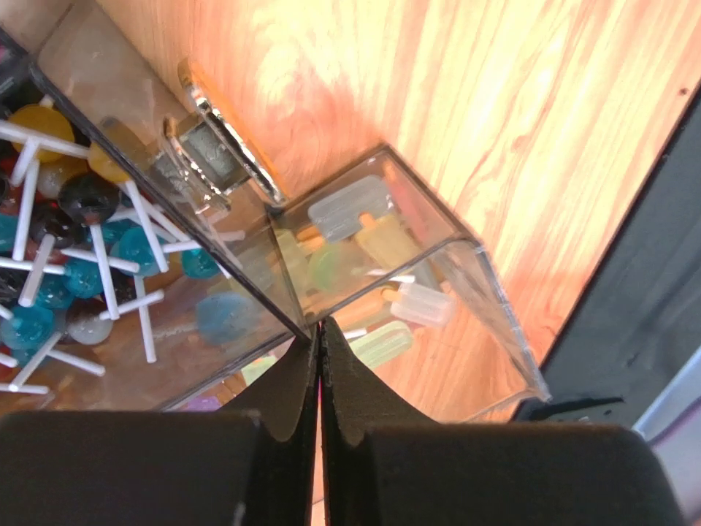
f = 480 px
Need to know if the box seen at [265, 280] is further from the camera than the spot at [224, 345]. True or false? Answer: false
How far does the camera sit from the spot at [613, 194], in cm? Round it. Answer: 22 cm
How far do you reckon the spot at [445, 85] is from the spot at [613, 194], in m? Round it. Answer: 0.11 m
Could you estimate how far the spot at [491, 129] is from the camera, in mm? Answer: 178 mm
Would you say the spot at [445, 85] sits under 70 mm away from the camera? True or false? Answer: false
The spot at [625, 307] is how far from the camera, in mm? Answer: 275 mm
